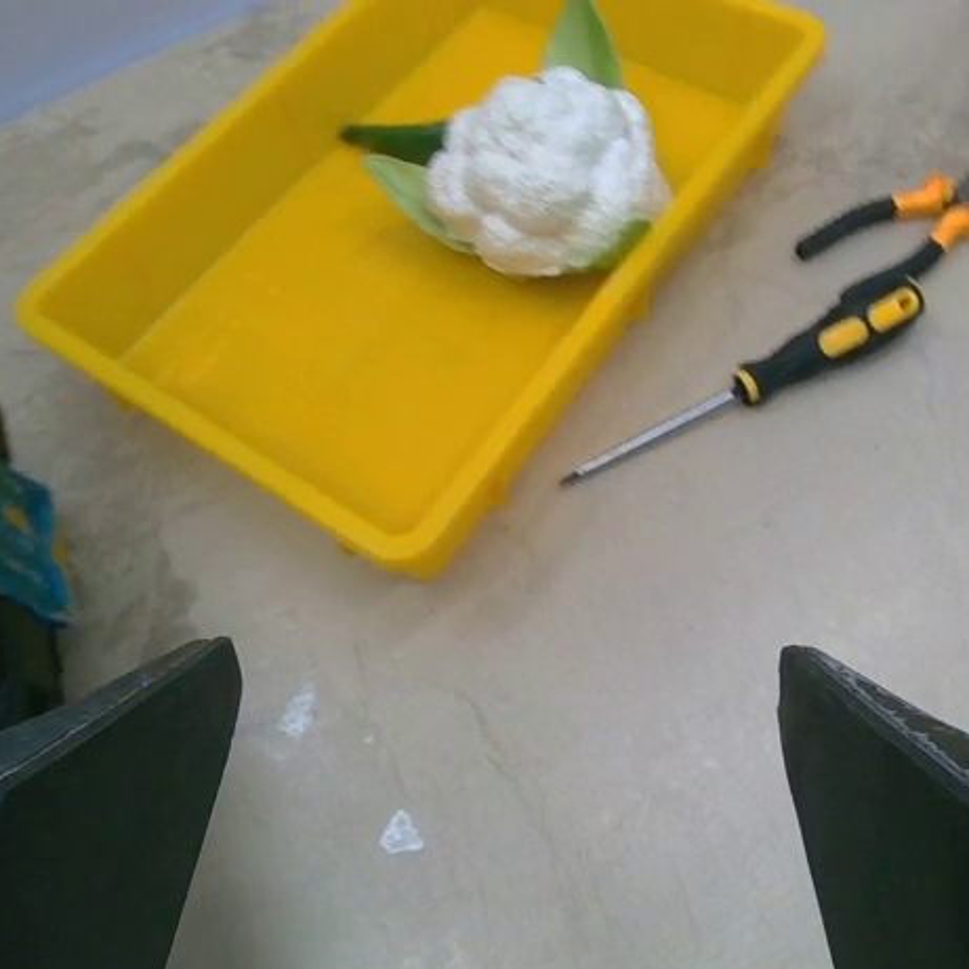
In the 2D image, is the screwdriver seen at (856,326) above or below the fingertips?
above
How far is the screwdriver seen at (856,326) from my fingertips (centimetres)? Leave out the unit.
33.9
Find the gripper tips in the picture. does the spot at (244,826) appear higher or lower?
lower
